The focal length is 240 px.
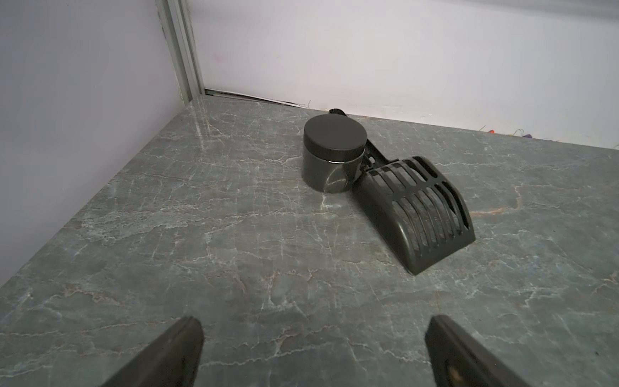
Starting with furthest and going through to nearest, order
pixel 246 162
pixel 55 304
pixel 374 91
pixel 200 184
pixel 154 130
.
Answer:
pixel 374 91 > pixel 154 130 > pixel 246 162 > pixel 200 184 > pixel 55 304

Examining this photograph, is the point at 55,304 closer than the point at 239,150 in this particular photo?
Yes

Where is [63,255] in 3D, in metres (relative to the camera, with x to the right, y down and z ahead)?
(-0.208, 0.049, 0.202)

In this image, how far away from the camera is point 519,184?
1.015ft

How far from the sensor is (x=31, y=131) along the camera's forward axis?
0.210m

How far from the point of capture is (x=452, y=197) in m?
0.238

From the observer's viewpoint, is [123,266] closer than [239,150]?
Yes

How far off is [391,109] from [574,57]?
0.833 feet

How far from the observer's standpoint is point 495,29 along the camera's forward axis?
333 millimetres

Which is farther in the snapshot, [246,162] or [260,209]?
[246,162]

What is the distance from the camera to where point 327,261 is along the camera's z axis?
0.702 feet

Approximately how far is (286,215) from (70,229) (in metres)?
0.198

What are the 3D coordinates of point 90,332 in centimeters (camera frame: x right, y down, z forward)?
(-15.2, 9.1, 16.6)

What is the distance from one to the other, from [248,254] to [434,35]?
1.241 ft

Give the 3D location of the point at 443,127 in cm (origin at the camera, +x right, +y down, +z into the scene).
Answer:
(22.4, -10.3, 39.8)

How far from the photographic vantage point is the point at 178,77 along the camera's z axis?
37.2cm

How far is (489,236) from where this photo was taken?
0.247 m

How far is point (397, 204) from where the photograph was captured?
0.227m

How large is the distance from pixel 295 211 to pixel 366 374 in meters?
0.142

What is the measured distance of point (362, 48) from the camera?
1.190ft

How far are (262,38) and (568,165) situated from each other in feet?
1.605

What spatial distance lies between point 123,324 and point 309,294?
13.6cm

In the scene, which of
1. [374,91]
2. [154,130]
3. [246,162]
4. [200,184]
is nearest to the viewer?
[200,184]
